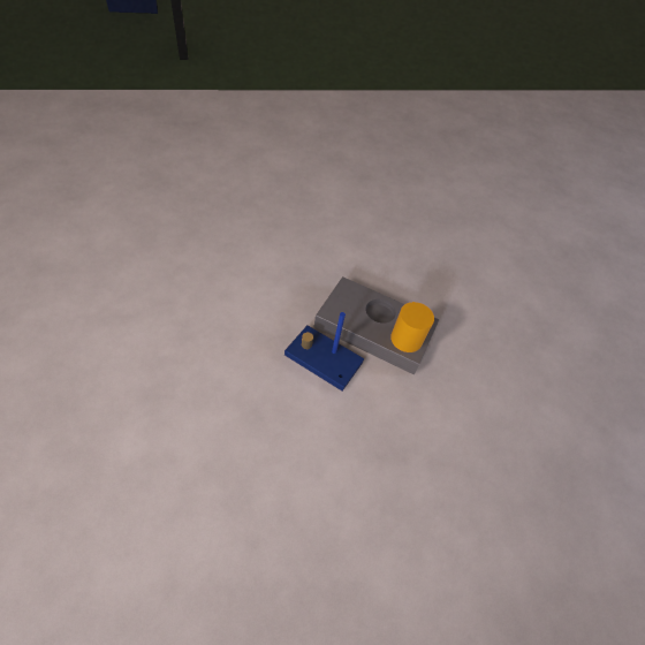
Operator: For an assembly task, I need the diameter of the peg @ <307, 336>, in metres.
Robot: 0.011
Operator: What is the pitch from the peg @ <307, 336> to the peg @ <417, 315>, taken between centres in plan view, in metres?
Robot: 0.099
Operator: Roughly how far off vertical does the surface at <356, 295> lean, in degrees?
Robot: 90
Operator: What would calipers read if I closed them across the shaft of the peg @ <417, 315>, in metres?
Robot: 0.032
